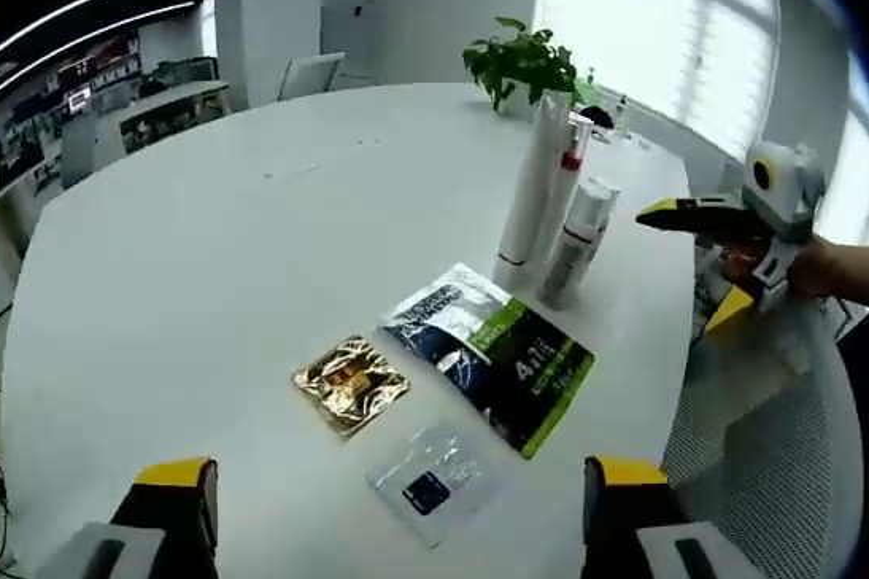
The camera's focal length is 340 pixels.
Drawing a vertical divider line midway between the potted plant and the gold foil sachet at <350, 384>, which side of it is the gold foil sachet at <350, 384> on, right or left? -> left
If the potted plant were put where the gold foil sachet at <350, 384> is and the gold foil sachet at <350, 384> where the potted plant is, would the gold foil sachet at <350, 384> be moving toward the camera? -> no
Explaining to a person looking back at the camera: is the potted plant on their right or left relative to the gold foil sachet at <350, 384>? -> left
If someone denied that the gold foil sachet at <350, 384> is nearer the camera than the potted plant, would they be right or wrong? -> wrong
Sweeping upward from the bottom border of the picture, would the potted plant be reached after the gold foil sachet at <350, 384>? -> yes
